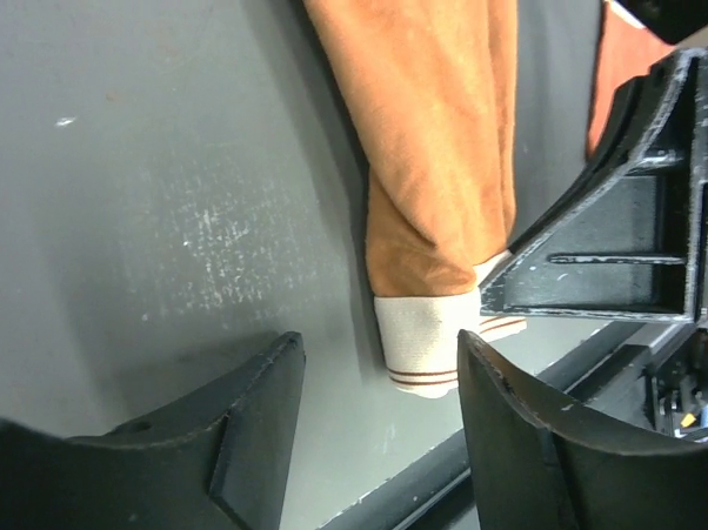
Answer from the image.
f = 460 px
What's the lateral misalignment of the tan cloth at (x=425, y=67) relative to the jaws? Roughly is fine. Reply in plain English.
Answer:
Estimate: 15mm to the right.
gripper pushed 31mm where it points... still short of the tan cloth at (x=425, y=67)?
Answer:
yes
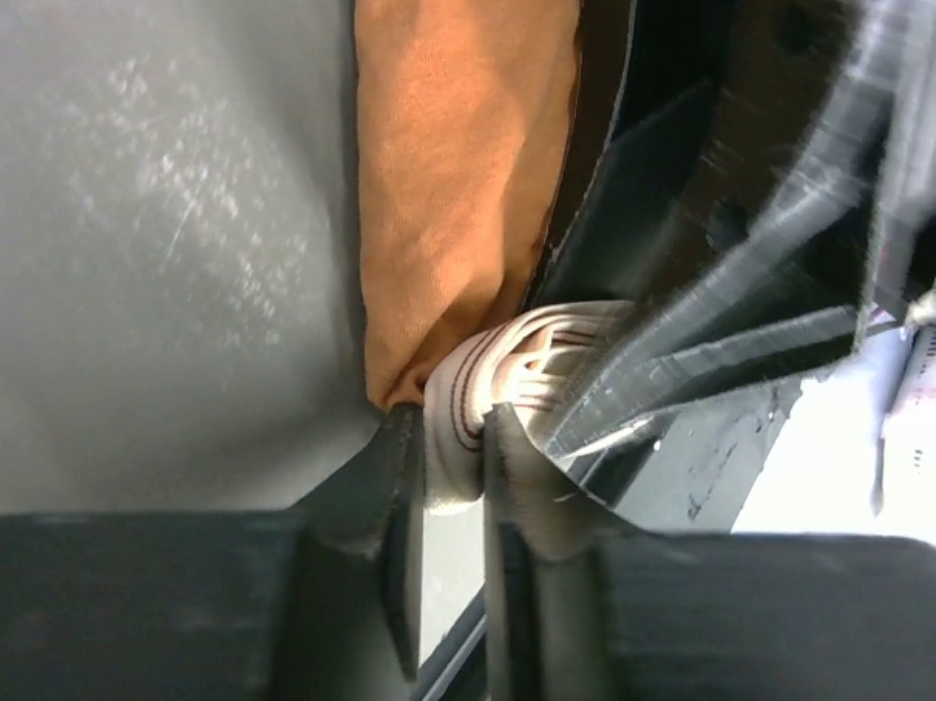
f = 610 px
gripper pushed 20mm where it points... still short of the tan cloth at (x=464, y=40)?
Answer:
yes
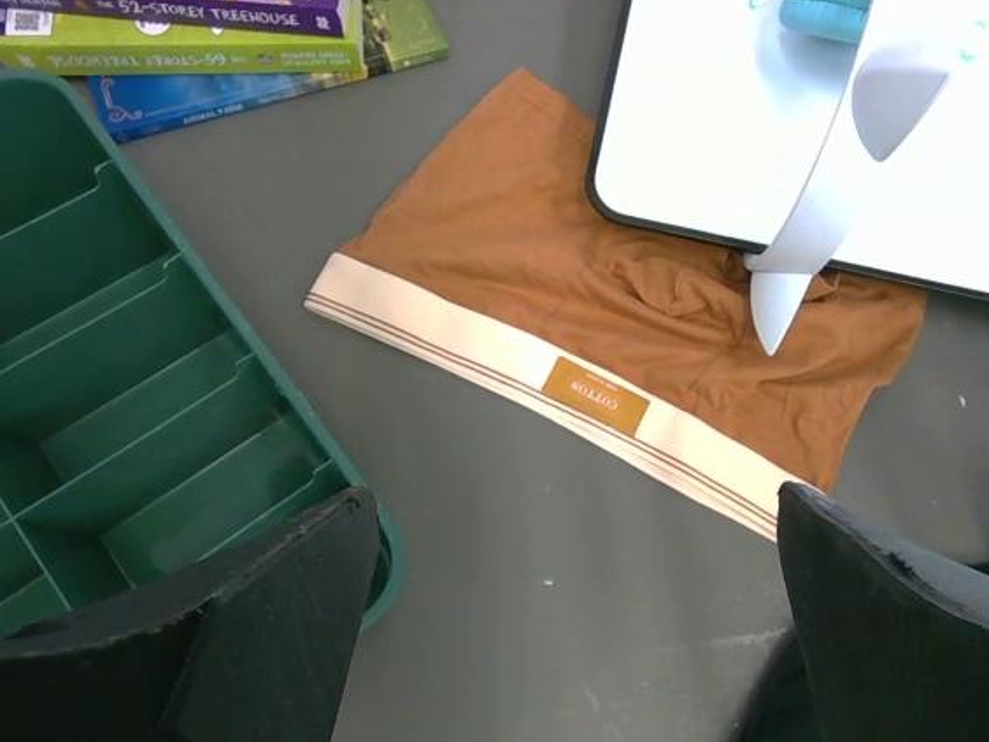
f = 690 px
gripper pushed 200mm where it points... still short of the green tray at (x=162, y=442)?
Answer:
no
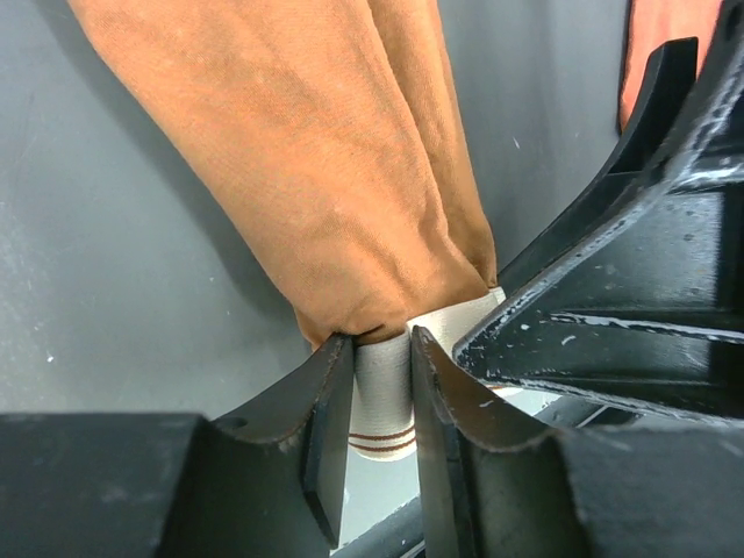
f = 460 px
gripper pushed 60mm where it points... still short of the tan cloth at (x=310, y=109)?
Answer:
no
